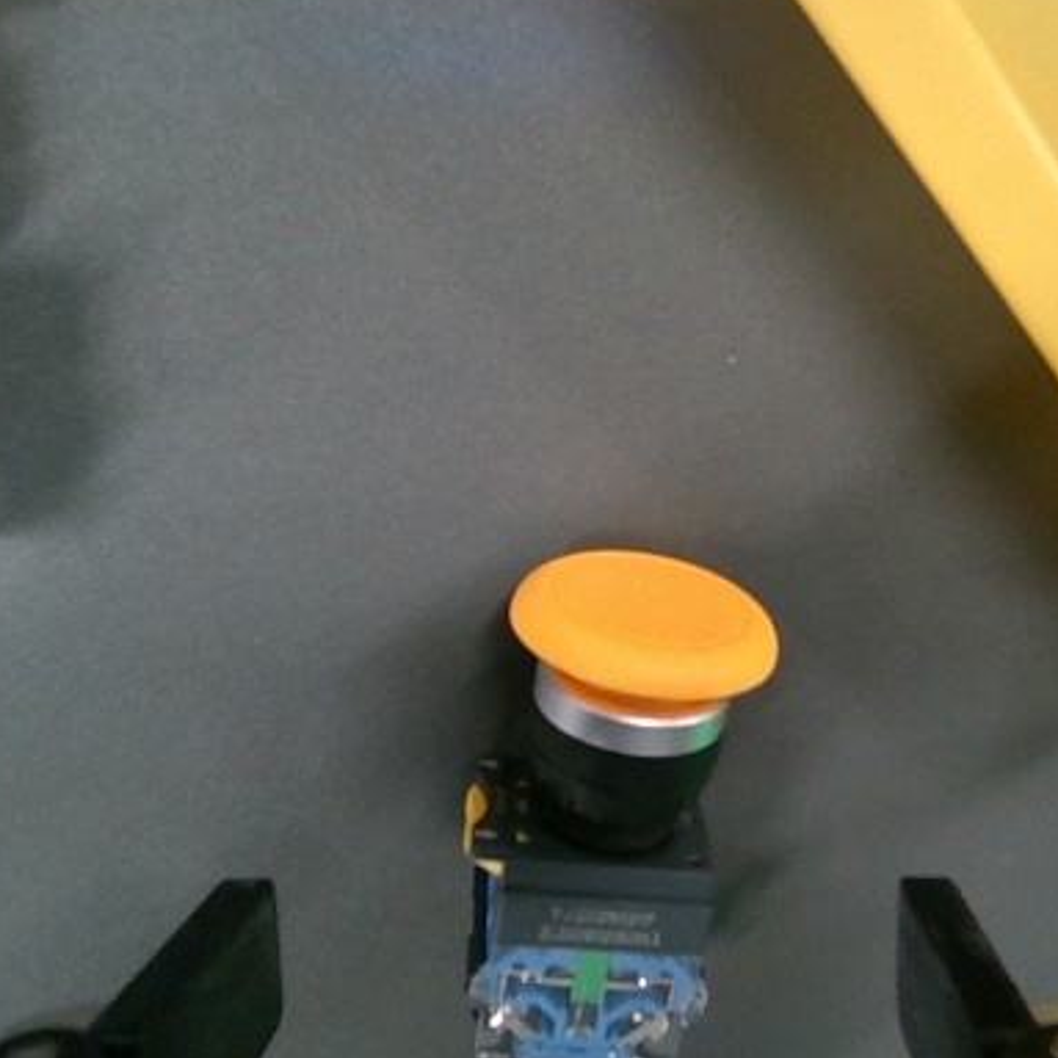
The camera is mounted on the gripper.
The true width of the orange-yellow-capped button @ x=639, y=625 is 3.9 centimetres.
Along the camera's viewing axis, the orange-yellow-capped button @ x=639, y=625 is 15.3 centimetres out.
